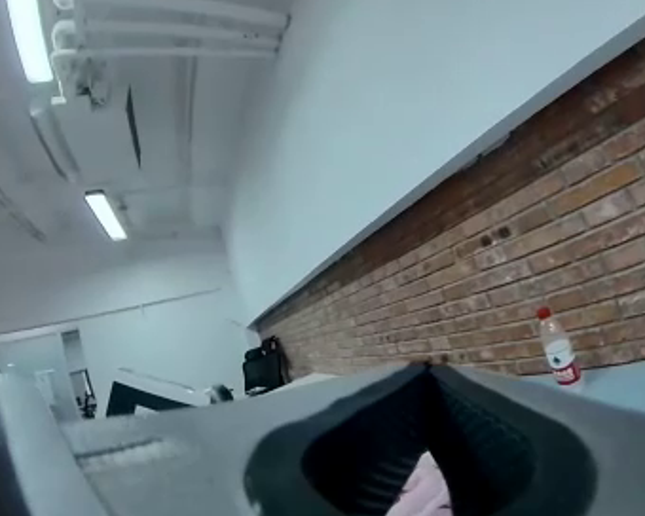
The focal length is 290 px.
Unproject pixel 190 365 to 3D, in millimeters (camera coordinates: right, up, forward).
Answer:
(-1835, -1443, 4002)

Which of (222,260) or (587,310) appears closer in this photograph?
(587,310)

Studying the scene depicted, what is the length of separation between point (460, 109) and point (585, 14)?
0.358 metres

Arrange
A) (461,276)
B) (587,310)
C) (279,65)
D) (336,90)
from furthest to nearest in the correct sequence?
(279,65), (336,90), (461,276), (587,310)

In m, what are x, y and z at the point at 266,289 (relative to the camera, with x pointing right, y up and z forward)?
(-0.494, -0.275, 2.661)

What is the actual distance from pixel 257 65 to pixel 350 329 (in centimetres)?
198.6

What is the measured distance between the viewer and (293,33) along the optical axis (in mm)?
1389

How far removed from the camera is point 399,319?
4.013ft

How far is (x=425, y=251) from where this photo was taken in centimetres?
98.9

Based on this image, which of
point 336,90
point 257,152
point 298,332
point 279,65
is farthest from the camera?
point 298,332

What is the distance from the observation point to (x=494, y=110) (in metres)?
0.503

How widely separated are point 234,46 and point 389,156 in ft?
4.508

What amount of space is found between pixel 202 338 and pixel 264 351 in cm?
118.4

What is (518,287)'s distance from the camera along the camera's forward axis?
2.212ft

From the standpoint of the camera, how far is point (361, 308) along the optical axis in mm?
1496

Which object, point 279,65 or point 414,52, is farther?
point 279,65

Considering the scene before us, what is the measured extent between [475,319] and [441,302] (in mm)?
152

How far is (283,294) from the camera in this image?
2241 mm

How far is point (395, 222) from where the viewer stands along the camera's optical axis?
1.109 metres

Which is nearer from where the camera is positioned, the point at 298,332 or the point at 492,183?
the point at 492,183

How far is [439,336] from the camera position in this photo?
1.021 m

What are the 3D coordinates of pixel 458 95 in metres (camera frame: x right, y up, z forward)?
(0.311, 0.402, 0.580)

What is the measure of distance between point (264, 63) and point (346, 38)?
112.8cm
